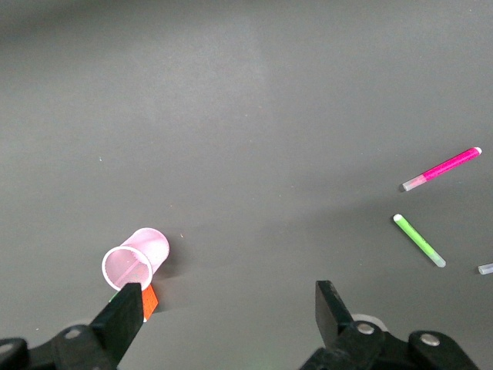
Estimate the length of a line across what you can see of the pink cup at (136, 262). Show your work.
True size ≈ 12.7 cm
Endpoints: (108, 283), (167, 240)
Apparent size = √((167 − 108)² + (283 − 240)²) = 73 px
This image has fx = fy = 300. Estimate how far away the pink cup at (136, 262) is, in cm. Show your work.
Distance = focal length × true size / apparent size = 300 × 12.7 / 73 = 52.2 cm
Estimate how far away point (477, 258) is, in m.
0.542
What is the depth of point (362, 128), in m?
0.507
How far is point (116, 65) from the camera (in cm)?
51.9
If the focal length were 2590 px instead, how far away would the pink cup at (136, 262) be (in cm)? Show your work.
Distance = focal length × true size / apparent size = 2590 × 12.7 / 73 = 450.6 cm
